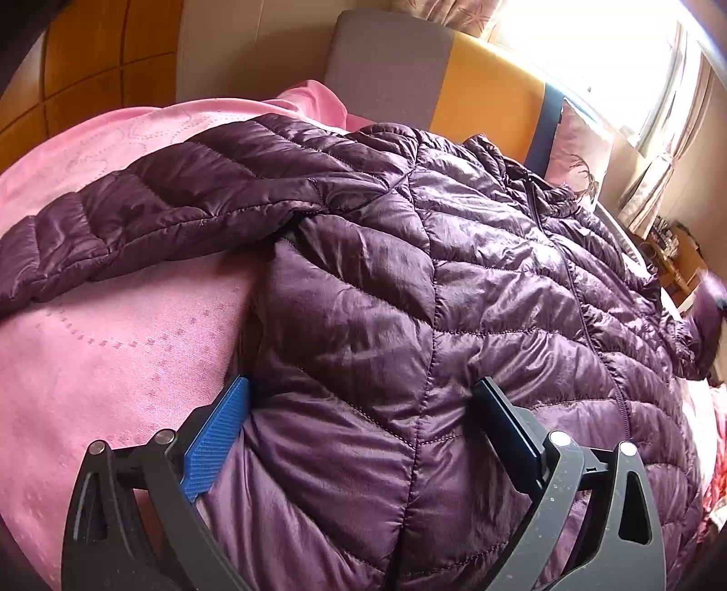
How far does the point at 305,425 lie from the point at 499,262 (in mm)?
147

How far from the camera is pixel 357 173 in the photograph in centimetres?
17.2

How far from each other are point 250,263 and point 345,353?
75 mm

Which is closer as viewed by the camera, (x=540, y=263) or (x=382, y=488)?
(x=382, y=488)

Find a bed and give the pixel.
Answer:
(91, 364)

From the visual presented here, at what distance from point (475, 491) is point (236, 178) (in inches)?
7.94

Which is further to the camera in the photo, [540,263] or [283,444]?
[540,263]

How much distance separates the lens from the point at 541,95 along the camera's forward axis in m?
0.641

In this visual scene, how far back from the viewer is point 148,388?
0.279 ft

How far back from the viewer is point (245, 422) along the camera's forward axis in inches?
3.71

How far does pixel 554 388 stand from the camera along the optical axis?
11.0 centimetres

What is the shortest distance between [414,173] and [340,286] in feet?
0.424

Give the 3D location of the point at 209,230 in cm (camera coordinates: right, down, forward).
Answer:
(-7.9, -3.8, 12.6)

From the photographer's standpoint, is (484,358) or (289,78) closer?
(484,358)

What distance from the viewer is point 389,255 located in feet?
0.449

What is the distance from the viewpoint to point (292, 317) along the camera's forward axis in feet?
0.369

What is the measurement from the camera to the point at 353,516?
0.071 meters

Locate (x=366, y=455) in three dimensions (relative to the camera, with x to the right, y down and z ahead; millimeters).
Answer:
(1, 52, 86)
